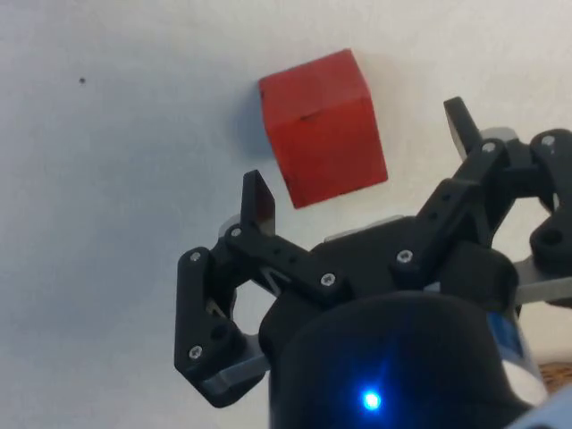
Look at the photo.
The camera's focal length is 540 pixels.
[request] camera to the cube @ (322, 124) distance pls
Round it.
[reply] approx. 24 cm
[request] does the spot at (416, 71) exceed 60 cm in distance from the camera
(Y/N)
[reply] N
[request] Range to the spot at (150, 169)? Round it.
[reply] approx. 30 cm
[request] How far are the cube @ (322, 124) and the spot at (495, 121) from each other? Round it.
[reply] approx. 12 cm
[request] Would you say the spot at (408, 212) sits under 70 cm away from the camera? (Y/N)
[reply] Y
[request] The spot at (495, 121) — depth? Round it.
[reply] approx. 31 cm
